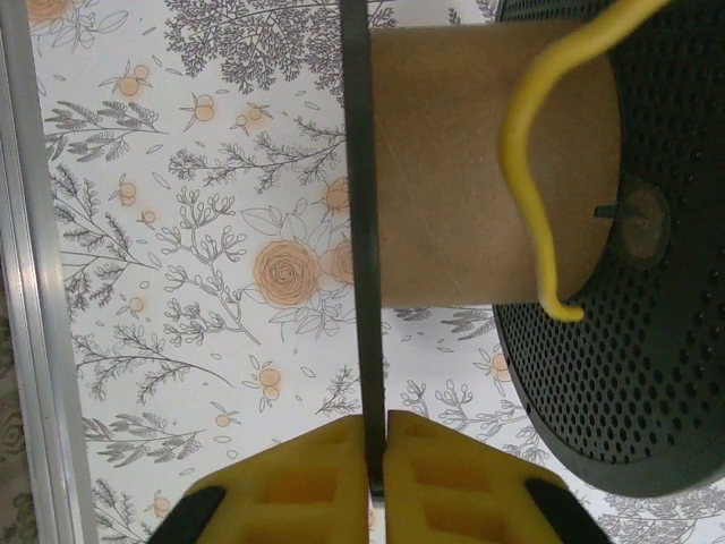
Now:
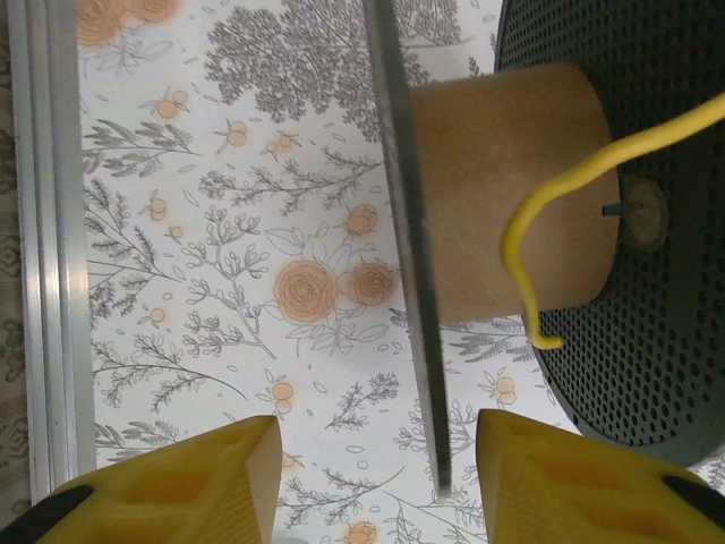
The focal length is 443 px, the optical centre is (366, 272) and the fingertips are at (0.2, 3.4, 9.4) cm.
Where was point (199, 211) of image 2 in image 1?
[171, 193]
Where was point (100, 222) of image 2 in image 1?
[69, 211]
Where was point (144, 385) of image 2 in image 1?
[128, 377]
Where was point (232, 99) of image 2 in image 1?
[196, 70]
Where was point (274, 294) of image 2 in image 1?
[254, 277]
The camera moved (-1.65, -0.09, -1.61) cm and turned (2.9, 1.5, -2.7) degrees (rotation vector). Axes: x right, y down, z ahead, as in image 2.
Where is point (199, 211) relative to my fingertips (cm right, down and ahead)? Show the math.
Same point in image 1: (171, 193)
Lens distortion: small
Corrected for the turn = (171, 193) rotated by (-2.9, -1.5, 2.7) degrees = (162, 206)
Parallax in x = 162 - 199 = -37 px
Pixels from centre = 162 - 366 = -204 px
Depth = (focal length * move right - pixels from centre * move ahead) / parallax = (443 * (-1.65) - (-204) * (-1.61)) / (-37) = (-730.95 - 328.44) / (-37) = -1059.39 / (-37) = 28.6 cm
Right of the camera = (x - centre x) * depth / focal length = (199 - 366) * 28.6 / 443 = -10.8 cm
Down from the camera = (y - centre y) * depth / focal length = (211 - 272) * 28.6 / 443 = -3.9 cm
Offset = (right, down, depth) - fingertips = (-10.8, -3.9, 28.6) - (0.2, 3.4, 9.4) = (-11.0, -7.3, 19.2) cm
If I closed now, would that point be between the fingertips? no
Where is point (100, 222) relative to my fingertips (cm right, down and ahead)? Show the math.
Same point in image 1: (69, 211)
Lens distortion: small
Corrected for the turn = (69, 211) rotated by (-2.9, -1.5, 2.7) degrees = (57, 218)
Parallax in x = 57 - 100 = -43 px
Pixels from centre = 57 - 366 = -309 px
Depth = (focal length * move right - pixels from centre * move ahead) / parallax = (443 * (-1.65) - (-309) * (-1.61)) / (-43) = (-730.95 - 497.49) / (-43) = -1228.44 / (-43) = 28.6 cm
Right of the camera: about -17.4 cm
Down from the camera: about -3.3 cm
Offset = (right, down, depth) - fingertips = (-17.4, -3.3, 28.6) - (0.2, 3.4, 9.4) = (-17.6, -6.7, 19.2) cm
If I closed now, would that point be between the fingertips? no
